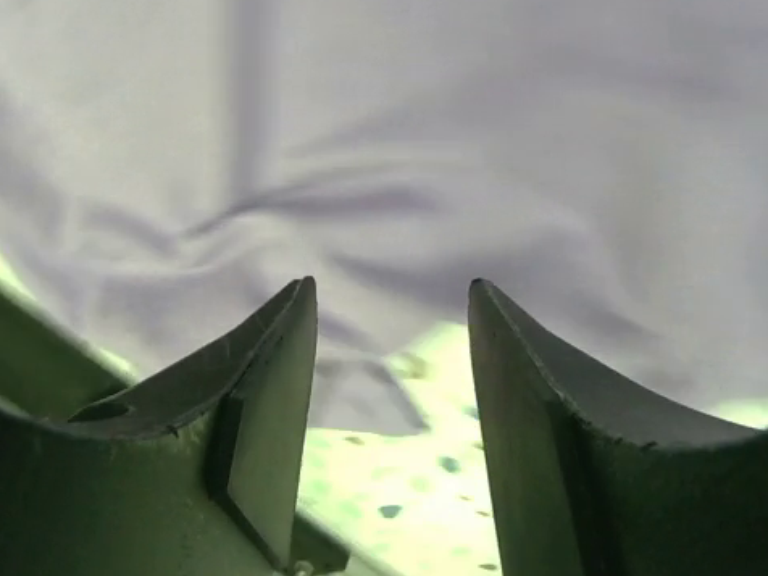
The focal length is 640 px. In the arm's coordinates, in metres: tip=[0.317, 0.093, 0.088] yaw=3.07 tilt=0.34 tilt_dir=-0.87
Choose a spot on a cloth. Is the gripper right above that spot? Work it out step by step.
Cloth: at (515, 15)
Where the gripper would land: (452, 129)
Error right in the picture ≈ 0.017 m
Error up in the picture ≈ 0.040 m
Picture right, in the arm's axes = (cos(yaw), sin(yaw)) = (cos(3.07), sin(3.07)) = (-0.997, 0.072)
Picture up, in the arm's axes = (-sin(yaw), cos(yaw)) = (-0.072, -0.997)
Move = error right · picture right + error up · picture up = 0.017 · (-0.997, 0.072) + 0.040 · (-0.072, -0.997) = (-0.020, -0.039) m
Goal = tip + move = (0.317, 0.093) + (-0.020, -0.039) = (0.297, 0.054) m
Distance to move = √((-0.020)² + (-0.039)²) = 0.044 m
Lined up (within 0.02 m)? 0.044 ≥ 0.02, so no
